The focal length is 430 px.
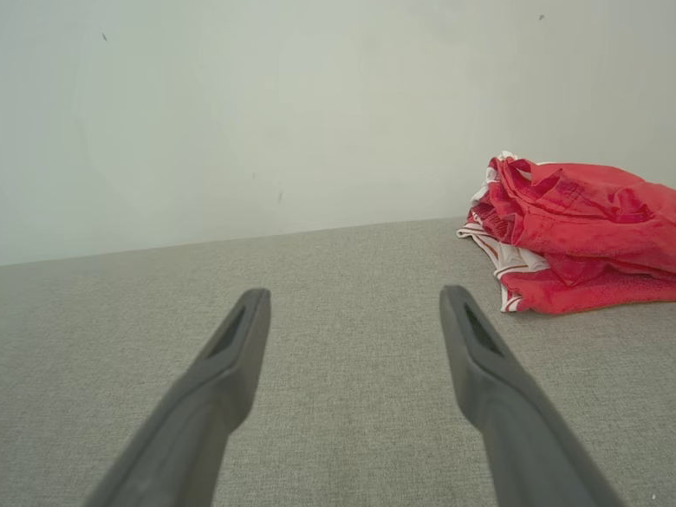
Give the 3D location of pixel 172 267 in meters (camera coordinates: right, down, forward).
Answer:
(-0.168, 0.015, 0.445)

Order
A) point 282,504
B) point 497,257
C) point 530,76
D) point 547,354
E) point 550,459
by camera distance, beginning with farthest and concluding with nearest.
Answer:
point 530,76 > point 497,257 > point 547,354 > point 282,504 > point 550,459

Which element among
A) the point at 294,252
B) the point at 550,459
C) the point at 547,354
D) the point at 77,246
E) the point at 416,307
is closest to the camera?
the point at 550,459

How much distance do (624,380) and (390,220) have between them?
463 mm

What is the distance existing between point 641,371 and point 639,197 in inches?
5.20

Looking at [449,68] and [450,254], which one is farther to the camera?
[449,68]

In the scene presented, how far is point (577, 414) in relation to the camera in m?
0.223

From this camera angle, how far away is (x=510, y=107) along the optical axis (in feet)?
1.966

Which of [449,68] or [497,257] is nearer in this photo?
[497,257]

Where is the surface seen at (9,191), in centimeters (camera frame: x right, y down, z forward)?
(-50.6, -9.4, 69.1)

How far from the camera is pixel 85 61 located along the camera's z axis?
613 millimetres

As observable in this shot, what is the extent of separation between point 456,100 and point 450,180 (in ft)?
0.369

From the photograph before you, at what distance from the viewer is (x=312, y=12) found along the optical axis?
0.573 meters

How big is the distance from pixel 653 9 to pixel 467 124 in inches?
10.73

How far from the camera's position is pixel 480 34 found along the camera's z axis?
56.8cm

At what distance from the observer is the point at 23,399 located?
28.7 cm

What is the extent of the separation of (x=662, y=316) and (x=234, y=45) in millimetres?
578

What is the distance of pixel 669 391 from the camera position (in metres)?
0.227

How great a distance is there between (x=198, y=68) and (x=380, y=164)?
10.97 inches

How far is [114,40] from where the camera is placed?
23.63 inches

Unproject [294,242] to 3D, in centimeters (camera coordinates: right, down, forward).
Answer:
(-4.8, -1.2, 47.9)

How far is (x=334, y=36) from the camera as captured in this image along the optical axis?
0.582 m

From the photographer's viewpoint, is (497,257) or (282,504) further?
(497,257)
